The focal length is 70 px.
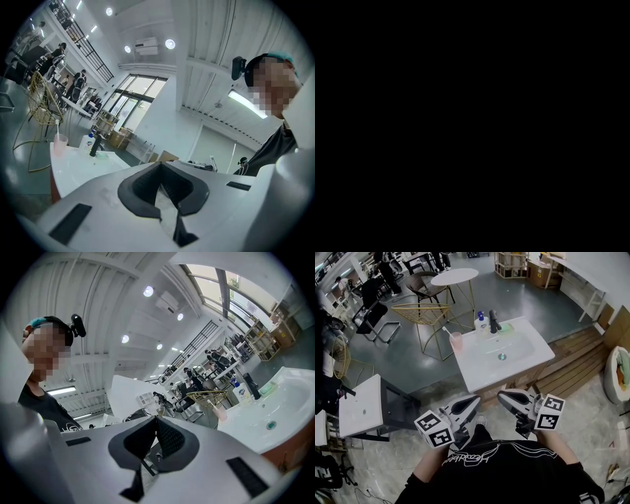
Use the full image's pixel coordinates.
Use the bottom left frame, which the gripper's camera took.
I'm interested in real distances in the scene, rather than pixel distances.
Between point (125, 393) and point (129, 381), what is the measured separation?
95.2 centimetres

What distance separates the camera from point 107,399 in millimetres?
3154

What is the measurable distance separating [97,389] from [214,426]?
3.68 meters

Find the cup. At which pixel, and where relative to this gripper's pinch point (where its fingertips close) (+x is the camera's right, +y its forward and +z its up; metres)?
(217, 411), offset (0.378, 0.263, -0.152)

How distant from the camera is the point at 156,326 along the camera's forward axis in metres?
4.66

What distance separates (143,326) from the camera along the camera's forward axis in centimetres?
430.3

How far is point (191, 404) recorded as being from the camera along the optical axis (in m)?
1.67

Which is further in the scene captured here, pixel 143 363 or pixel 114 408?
pixel 143 363

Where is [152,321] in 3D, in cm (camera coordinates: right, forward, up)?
(-33.4, 423.6, 382.1)

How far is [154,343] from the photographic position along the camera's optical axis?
19.719 ft

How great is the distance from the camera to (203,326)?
14.643 ft

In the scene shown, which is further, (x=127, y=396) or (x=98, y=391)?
(x=127, y=396)

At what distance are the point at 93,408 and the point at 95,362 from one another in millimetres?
3208

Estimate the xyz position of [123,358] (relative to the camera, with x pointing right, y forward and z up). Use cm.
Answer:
(-278.6, 559.0, 156.7)

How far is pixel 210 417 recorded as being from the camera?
1199mm

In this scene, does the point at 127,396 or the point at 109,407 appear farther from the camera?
the point at 109,407

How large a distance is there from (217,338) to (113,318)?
619.3 cm

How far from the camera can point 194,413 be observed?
192.9 centimetres
